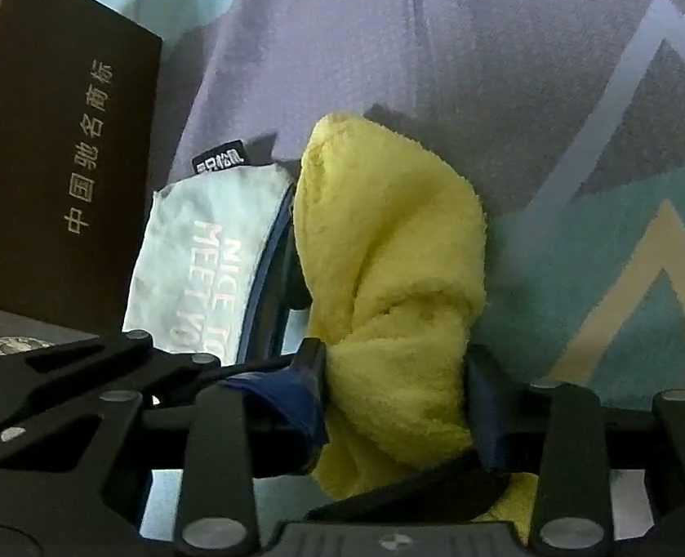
- Which one is deeper in the image, the brown box at x=71, y=134 or pixel x=453, y=331? Return JSON.
- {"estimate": "brown box at x=71, y=134"}
- Depth reading at the yellow cloth at x=389, y=248, in inches? Return JSON.
- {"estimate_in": 6.0}
- Pixel x=663, y=133 and pixel x=672, y=425: which one is nearer to the camera? Return JSON.
- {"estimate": "pixel x=672, y=425"}
- Check the photo: how much farther is pixel x=242, y=340 than pixel x=641, y=207, in inches? Return JSON.
- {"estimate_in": 3.0}
